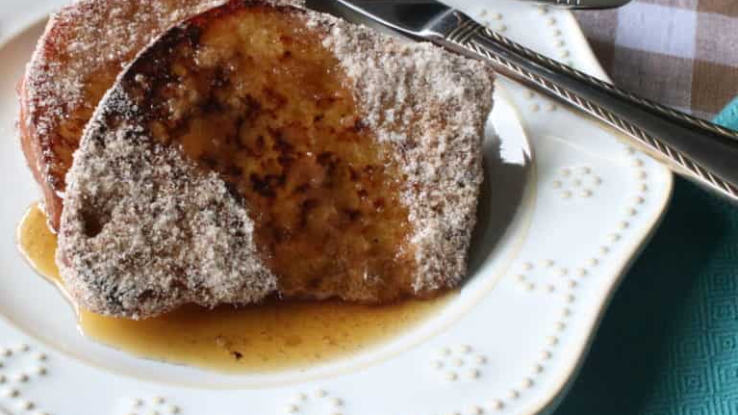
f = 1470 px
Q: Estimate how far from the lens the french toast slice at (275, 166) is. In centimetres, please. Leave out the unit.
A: 40.9
